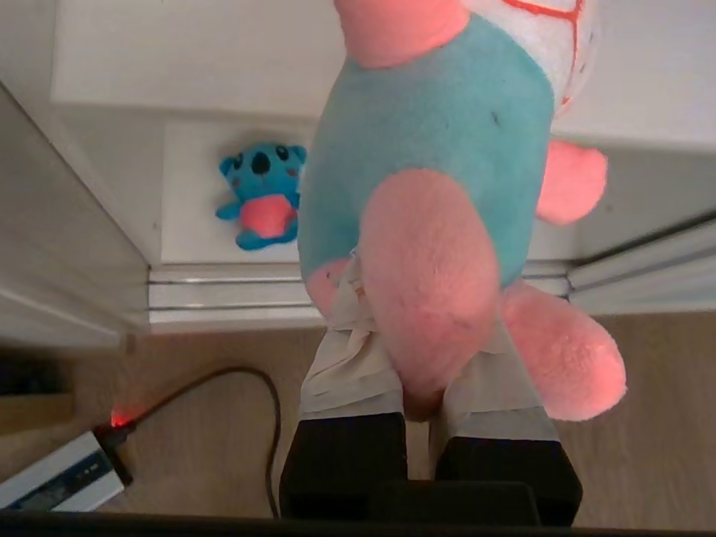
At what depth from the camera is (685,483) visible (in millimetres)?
1003

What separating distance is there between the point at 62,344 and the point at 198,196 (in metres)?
0.310

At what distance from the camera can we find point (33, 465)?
705mm

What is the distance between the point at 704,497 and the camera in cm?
100.4

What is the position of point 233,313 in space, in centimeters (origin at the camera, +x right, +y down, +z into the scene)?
(-20.9, 7.5, 80.5)

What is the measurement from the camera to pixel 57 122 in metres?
0.371

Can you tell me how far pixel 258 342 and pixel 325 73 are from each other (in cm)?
58.2

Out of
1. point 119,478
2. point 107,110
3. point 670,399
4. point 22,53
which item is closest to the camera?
point 22,53

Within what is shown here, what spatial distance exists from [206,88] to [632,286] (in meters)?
0.720

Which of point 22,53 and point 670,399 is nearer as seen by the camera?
point 22,53

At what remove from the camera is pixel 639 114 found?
46.2cm

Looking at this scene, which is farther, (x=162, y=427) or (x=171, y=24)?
(x=162, y=427)

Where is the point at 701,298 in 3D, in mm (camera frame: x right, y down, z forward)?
(684, 60, 964)

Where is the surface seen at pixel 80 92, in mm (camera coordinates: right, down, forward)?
(-199, -126, 348)

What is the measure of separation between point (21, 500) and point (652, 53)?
97.6 cm

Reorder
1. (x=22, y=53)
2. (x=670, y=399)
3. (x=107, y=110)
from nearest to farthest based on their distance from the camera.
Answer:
1. (x=22, y=53)
2. (x=107, y=110)
3. (x=670, y=399)

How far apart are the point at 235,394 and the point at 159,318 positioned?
0.603 feet

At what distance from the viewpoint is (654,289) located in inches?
30.60

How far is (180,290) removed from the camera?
31.21 inches

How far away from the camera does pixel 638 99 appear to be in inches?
18.32

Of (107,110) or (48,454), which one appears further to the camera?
(48,454)

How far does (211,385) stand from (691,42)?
81.0 centimetres

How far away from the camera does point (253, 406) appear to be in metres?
0.842
